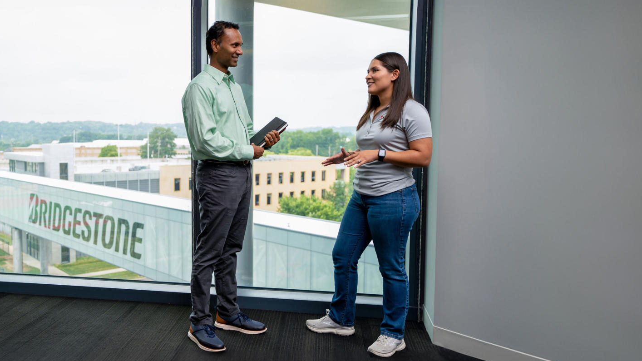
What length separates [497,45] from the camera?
80.9 inches

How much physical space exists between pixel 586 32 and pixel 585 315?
1.21m

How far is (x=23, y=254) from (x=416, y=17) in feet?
10.1

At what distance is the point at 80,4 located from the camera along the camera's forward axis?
8.96 ft

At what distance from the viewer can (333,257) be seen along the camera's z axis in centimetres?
229

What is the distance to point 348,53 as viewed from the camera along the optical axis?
261cm

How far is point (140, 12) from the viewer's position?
271 cm

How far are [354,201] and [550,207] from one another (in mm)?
916

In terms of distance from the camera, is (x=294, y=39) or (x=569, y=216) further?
(x=294, y=39)

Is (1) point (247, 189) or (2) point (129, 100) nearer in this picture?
(1) point (247, 189)

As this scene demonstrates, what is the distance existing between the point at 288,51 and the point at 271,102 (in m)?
0.33

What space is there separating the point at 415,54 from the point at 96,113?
207 cm

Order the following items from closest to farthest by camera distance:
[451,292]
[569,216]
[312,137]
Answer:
[569,216] → [451,292] → [312,137]

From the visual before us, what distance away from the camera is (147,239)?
2.89 meters

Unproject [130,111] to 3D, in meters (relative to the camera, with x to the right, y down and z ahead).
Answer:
(-1.24, -0.45, 2.78)

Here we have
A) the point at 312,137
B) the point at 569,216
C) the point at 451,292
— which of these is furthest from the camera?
the point at 312,137

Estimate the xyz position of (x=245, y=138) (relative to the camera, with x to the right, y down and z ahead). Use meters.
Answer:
(-0.40, -0.22, 2.24)

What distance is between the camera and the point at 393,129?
2056mm

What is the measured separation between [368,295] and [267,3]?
6.30 ft

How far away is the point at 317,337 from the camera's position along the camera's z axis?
2302 millimetres

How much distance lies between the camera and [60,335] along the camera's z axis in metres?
2.24

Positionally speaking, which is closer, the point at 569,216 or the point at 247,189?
the point at 569,216

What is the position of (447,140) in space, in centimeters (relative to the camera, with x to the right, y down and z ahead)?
(65, -21, 221)
